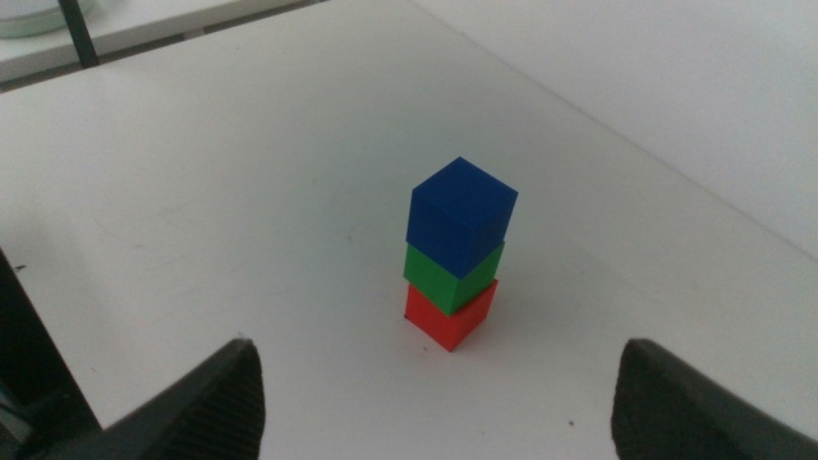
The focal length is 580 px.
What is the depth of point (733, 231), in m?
0.600
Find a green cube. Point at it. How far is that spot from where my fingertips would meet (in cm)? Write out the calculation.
Where the fingertips would meet: at (436, 388), depth ≈ 11.9 cm
Green cube: at (447, 289), depth ≈ 40.1 cm
Ahead = object depth − fingertip depth = 40.1 − 11.9 = 28.2 cm
Right of the fingertips ≈ 2.6 cm
Down from the fingertips ≈ 0.7 cm
Straight-line distance = √(ahead² + right² + down²) = √(28.2² + 2.6² + 0.7²) = 28.3 cm
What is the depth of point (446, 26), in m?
0.817
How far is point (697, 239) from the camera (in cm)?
58.5
